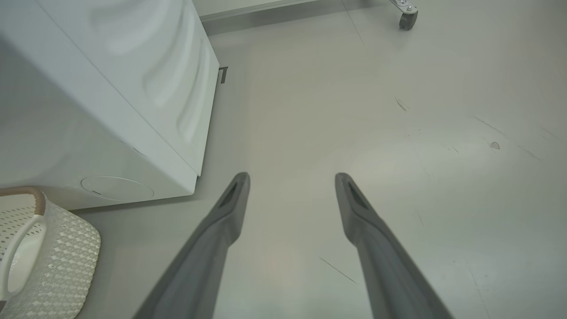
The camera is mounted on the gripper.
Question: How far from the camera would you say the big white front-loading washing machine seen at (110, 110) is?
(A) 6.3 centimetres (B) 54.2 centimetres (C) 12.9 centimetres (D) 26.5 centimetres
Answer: (D) 26.5 centimetres

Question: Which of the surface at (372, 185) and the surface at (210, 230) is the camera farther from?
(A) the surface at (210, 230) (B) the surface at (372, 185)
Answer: (B) the surface at (372, 185)

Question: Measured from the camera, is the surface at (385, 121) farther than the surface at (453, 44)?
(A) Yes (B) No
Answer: (B) No

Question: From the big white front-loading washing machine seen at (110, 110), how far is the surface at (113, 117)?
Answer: 0.8 centimetres.

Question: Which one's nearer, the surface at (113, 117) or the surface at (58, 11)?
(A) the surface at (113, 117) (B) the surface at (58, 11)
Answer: (B) the surface at (58, 11)

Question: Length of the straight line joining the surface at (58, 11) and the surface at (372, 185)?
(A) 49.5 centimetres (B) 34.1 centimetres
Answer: (A) 49.5 centimetres

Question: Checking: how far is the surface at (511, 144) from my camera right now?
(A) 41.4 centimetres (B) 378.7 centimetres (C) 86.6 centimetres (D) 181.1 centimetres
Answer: (A) 41.4 centimetres

